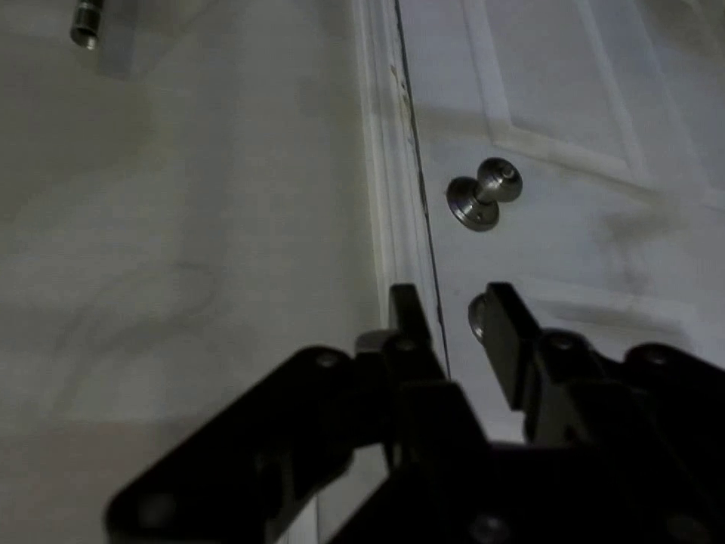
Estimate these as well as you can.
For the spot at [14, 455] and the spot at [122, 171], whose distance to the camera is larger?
the spot at [122, 171]
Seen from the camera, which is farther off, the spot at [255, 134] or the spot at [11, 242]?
the spot at [255, 134]
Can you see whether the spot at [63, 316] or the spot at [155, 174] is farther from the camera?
the spot at [155, 174]
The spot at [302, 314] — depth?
452 millimetres
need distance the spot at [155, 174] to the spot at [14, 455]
224 millimetres
